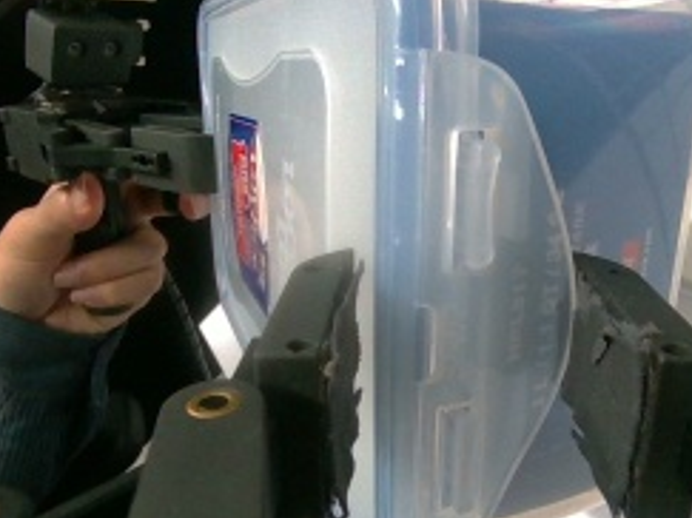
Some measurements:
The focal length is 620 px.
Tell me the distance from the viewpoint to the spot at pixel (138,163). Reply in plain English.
It's roughly 25.1cm from the lens.
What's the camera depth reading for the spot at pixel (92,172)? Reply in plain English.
I'd say 27.9cm.
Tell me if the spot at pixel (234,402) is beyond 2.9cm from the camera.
yep
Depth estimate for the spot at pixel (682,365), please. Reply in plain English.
It's roughly 7.0cm from the lens.
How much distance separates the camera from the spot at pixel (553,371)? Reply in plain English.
9.9cm or so.
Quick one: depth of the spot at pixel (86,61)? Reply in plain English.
About 30.8cm.
